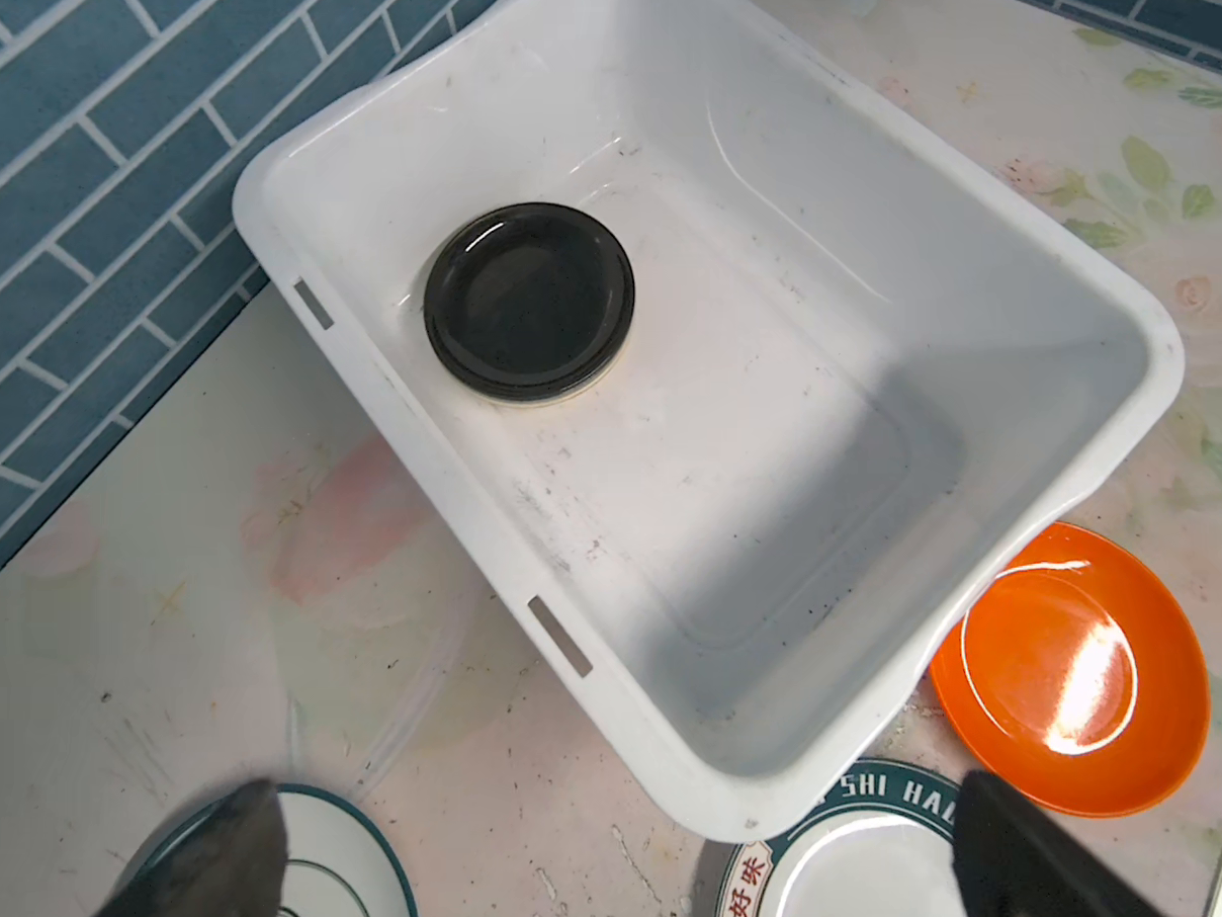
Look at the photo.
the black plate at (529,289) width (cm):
15
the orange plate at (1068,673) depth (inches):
16
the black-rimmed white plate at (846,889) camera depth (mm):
363
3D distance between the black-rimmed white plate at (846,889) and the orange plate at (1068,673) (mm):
174
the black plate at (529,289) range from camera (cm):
50
